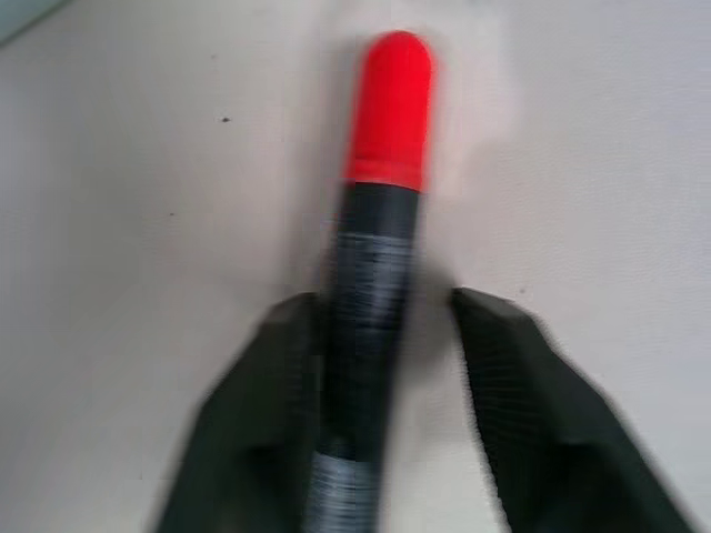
depth of the red marker at pixel 378,210 (centimetres): 8.7
pixel 458,247 camera range (centimetres): 10.2
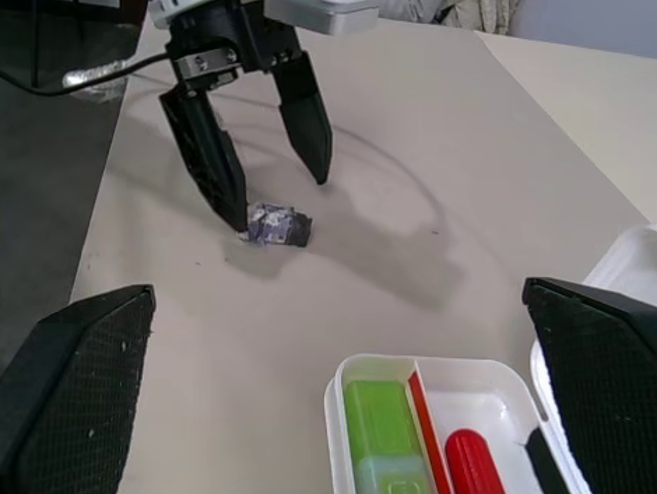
depth of pixel 276,14 (centimetres): 22.6
pixel 207,20 camera range (centimetres): 24.6
